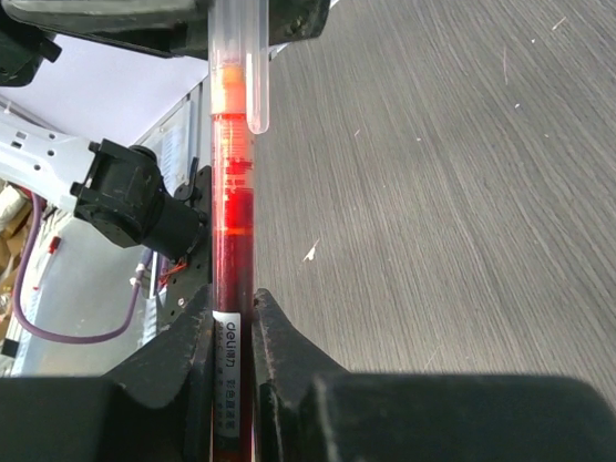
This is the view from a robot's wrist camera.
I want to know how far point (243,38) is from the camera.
10.7 cm.

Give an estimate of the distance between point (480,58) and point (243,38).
33.8 cm.

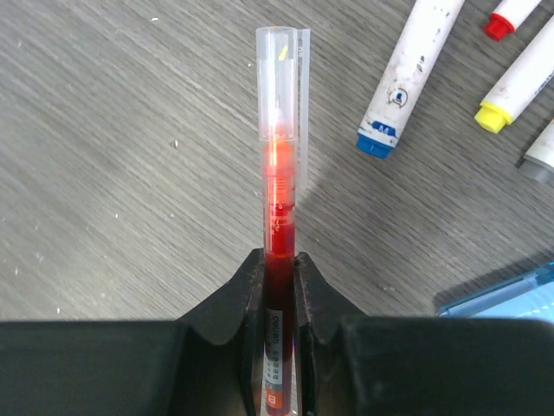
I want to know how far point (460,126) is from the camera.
14.1 cm.

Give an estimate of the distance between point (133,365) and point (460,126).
14.4 cm.

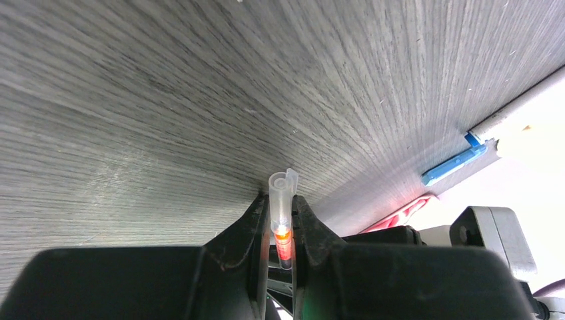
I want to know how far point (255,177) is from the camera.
12.6 cm.

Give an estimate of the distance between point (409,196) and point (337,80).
39.8 cm.

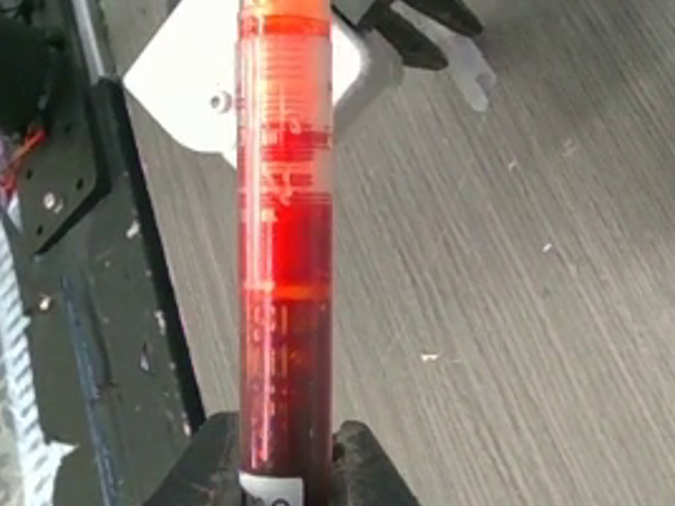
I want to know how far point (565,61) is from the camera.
36.9 cm.

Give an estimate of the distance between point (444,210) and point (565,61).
6.6 cm.

